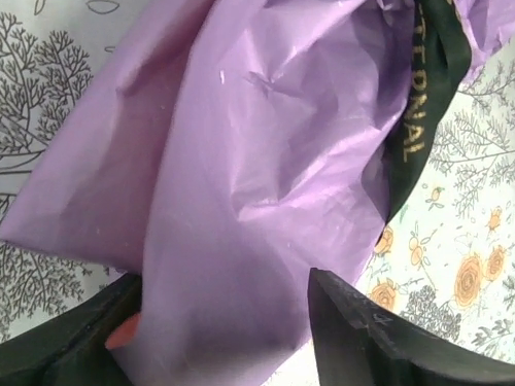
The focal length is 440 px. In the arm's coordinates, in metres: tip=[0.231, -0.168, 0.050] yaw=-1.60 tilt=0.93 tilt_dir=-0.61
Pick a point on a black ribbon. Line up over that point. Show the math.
Black ribbon: pixel (440, 44)
Where the gripper would land: (234, 279)
Offset right in the picture ≈ 0.072 m
Offset up in the picture ≈ 0.081 m
Picture right, in the arm's axes = (cos(yaw), sin(yaw)) = (cos(-1.60), sin(-1.60)) = (-0.029, -1.000)
Picture up, in the arm's axes = (-sin(yaw), cos(yaw)) = (1.000, -0.029)
Move = offset right × picture right + offset up × picture up = 0.072 × (-0.029, -1.000) + 0.081 × (1.000, -0.029) = (0.079, -0.074) m
New position = tip + move = (0.231, -0.168) + (0.079, -0.074) = (0.310, -0.242) m
Length of the move = √(0.079² + (-0.074)²) = 0.108 m
Lined up to begin with (within 0.02 m)? 0.108 ≥ 0.02, so no
